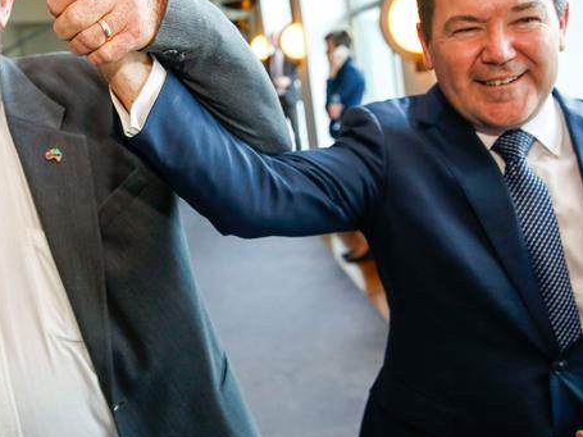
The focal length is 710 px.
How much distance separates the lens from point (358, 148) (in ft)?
4.24

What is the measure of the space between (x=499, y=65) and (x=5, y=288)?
0.95 metres

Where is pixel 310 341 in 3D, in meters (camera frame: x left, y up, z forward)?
(-0.11, -0.73, 4.25)

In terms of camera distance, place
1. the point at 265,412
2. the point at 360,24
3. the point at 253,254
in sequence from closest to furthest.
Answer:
the point at 265,412, the point at 253,254, the point at 360,24

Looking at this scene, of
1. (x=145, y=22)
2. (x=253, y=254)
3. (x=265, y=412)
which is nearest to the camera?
(x=145, y=22)

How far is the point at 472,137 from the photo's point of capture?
4.20 feet

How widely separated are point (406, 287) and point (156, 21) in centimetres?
64

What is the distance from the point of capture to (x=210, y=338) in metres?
1.42

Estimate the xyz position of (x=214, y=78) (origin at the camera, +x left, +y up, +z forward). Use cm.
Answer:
(12, 21, 108)

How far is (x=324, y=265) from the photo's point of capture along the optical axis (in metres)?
5.90

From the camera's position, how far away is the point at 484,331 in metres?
1.22

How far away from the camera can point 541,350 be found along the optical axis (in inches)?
47.4

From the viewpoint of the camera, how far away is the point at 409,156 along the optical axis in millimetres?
1266

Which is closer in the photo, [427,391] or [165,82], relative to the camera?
[165,82]

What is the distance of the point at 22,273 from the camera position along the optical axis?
1.27 meters

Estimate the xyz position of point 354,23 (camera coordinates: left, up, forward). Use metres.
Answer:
(-0.73, 2.27, 8.31)

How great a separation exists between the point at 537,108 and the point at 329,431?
2.26 meters

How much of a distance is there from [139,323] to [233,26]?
1.81 ft

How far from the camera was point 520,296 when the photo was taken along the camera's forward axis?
1.20 metres

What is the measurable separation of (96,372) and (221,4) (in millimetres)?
13336

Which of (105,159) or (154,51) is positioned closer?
(154,51)

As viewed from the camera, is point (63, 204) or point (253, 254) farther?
point (253, 254)

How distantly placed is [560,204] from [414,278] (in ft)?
0.94
